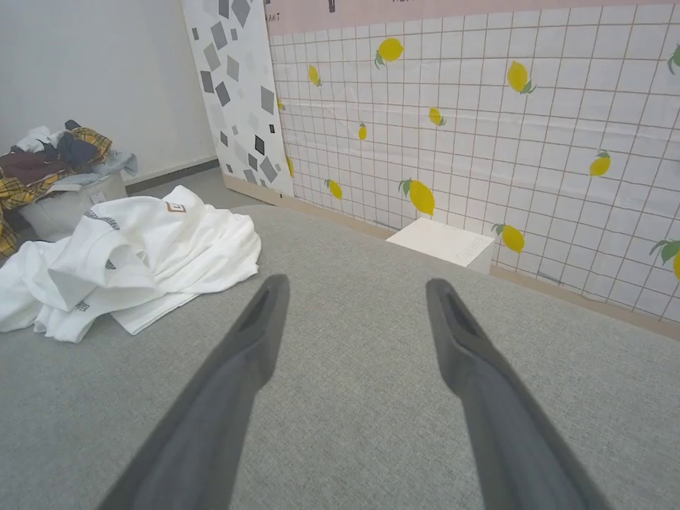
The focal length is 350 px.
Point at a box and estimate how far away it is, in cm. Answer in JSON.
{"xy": [431, 238], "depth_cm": 89.8}
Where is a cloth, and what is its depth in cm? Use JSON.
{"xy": [154, 252], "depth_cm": 35.7}
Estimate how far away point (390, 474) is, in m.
0.195
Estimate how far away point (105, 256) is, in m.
0.289
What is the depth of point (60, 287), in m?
0.293
